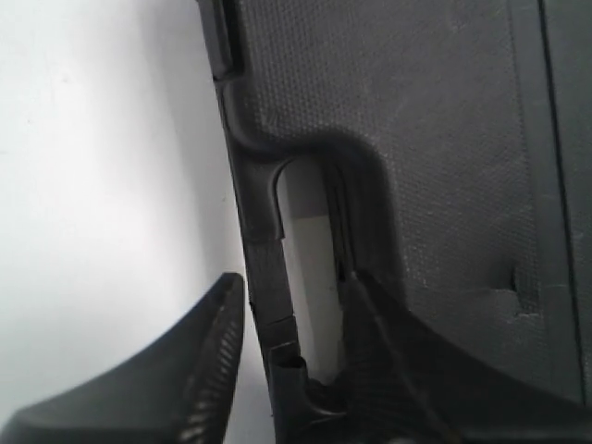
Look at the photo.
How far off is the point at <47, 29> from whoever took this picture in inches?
About 6.9 inches.
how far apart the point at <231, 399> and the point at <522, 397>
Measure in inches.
About 2.6 inches.
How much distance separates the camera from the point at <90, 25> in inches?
About 7.0 inches.
